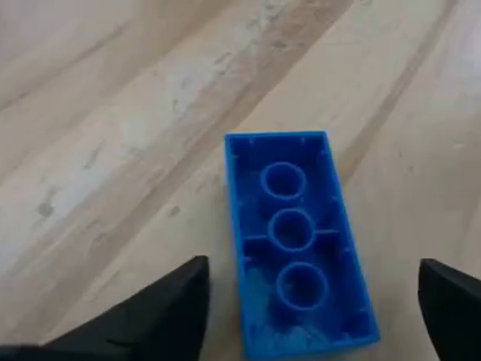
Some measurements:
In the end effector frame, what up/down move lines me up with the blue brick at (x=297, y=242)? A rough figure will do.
The blue brick at (x=297, y=242) is 1 cm up.
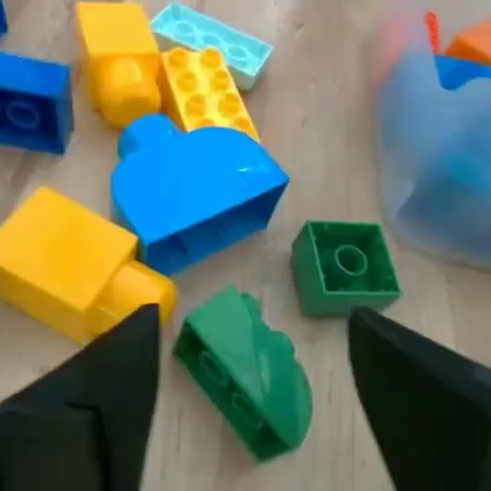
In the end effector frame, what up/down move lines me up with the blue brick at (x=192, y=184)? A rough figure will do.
The blue brick at (x=192, y=184) is 2 cm up.
